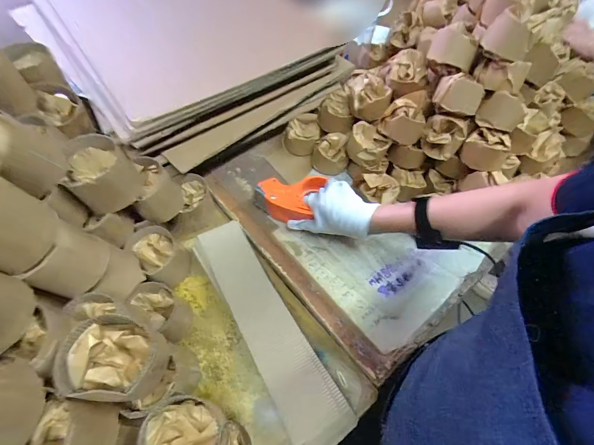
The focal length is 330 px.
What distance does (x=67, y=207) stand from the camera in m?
0.424

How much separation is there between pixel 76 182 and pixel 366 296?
47.4 centimetres

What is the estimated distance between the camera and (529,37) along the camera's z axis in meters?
0.513

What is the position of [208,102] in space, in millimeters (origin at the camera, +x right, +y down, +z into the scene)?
(-150, -204, 559)

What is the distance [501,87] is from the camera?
0.536 metres

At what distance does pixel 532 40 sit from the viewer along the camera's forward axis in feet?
1.685

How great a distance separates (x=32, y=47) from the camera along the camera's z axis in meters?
0.552

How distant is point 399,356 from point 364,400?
89 mm

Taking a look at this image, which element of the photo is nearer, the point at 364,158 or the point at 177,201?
the point at 177,201

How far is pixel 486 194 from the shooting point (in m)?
0.426

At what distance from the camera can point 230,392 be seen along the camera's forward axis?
487 mm

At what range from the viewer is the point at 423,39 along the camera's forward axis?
74.1 cm

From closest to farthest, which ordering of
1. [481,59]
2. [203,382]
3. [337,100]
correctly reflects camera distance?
[203,382] < [481,59] < [337,100]

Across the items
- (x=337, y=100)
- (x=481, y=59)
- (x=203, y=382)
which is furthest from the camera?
(x=337, y=100)

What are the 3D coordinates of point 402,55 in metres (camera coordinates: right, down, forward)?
(0.204, -0.321, 0.625)

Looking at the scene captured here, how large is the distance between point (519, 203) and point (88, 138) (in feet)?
1.858

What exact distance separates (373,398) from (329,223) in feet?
0.936

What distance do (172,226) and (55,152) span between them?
20.3cm

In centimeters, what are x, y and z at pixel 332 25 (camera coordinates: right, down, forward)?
(10.1, -55.5, 92.3)

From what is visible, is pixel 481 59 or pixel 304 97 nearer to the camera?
pixel 481 59

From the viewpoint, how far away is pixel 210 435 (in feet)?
1.178

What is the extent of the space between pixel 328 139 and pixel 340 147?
30mm

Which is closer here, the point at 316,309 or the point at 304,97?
the point at 316,309
